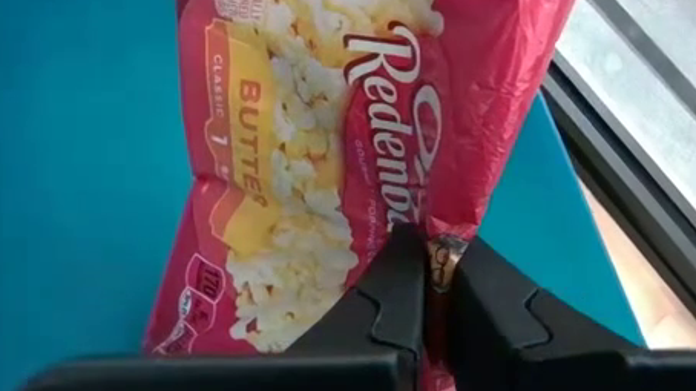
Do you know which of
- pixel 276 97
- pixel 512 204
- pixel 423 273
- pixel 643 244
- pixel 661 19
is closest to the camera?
pixel 423 273

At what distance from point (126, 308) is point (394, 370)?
151 millimetres

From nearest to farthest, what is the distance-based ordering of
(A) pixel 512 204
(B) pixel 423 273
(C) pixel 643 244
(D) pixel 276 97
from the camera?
1. (B) pixel 423 273
2. (D) pixel 276 97
3. (A) pixel 512 204
4. (C) pixel 643 244

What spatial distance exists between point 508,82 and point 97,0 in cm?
18.1

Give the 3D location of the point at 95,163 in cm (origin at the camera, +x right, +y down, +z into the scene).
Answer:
(-8.6, -1.1, 17.9)

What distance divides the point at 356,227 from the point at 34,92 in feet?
0.457

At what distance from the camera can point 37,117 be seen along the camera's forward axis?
181 millimetres

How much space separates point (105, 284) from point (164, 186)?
1.43 inches

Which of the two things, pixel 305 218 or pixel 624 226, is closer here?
pixel 305 218

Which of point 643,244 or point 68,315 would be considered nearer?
point 68,315

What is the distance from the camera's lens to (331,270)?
0.396ft

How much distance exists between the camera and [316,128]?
4.42 inches

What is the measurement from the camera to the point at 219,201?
0.133 m

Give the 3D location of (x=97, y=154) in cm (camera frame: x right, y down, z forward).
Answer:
(-8.6, -1.5, 18.0)

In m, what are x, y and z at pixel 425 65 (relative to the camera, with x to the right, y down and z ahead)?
(0.015, -0.025, 0.093)

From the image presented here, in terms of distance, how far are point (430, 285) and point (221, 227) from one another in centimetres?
6.4

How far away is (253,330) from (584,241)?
0.359 ft

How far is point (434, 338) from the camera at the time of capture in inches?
3.59

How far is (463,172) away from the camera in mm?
90

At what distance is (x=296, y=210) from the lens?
0.123 metres

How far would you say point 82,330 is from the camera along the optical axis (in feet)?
0.536

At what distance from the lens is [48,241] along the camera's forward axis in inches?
6.66

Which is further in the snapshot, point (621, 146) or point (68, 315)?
point (621, 146)
